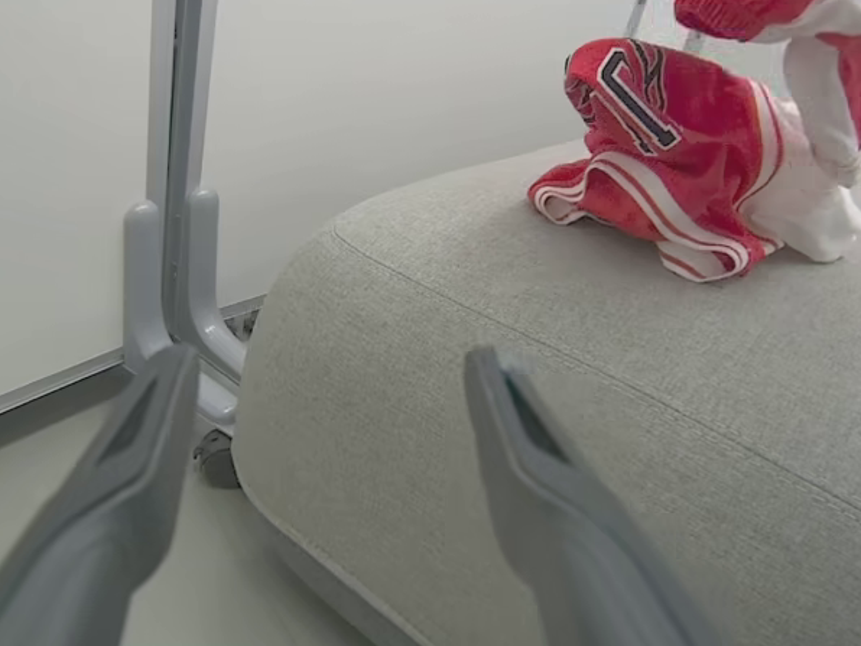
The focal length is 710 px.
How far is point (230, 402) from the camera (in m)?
0.722
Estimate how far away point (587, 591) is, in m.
0.062
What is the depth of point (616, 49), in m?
0.370
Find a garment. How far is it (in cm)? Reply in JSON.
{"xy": [702, 175], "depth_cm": 38.1}
